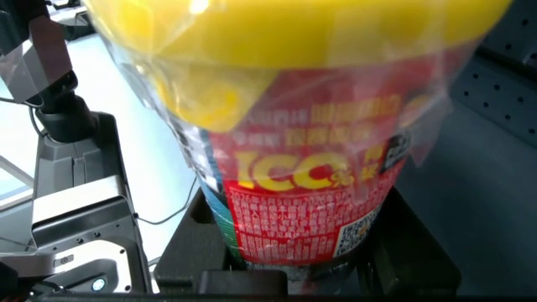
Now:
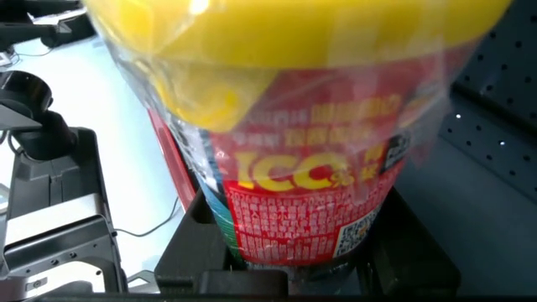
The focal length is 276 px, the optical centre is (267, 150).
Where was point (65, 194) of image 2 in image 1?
[87, 176]
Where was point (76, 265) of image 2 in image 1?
[101, 244]
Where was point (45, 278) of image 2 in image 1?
[71, 256]
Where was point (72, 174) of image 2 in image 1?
[94, 157]
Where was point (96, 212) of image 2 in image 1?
[117, 193]
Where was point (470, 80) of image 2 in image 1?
[511, 49]
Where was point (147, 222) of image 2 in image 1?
[161, 211]
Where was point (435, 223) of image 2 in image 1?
[470, 200]
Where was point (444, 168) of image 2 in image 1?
[480, 144]
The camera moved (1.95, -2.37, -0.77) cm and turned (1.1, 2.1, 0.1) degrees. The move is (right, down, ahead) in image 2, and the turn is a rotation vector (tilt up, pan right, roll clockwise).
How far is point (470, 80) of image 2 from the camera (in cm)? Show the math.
Same point in image 1: (511, 49)
Lens distortion: small
Corrected for the turn = (511, 49) rotated by (-1.1, -2.1, -0.1) degrees = (492, 58)
Disparity in x = 492 - 470 = 22 px
Pixels from centre = 492 - 267 = 225 px
Depth = (focal length * move right - pixels from centre * move ahead) / disparity = (276 * 1.95 - 225 * (-0.77)) / 22 = (538.2 - (-173.25)) / 22 = 711.45 / 22 = 32.3 cm
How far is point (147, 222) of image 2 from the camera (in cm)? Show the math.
Same point in image 1: (161, 211)
Lens distortion: small
Corrected for the turn = (161, 211) rotated by (-1.1, -2.1, -0.1) degrees = (149, 218)
Disparity in y = 218 - 222 = -4 px, too small to triangulate
Depth by eye ~ 121.9 cm
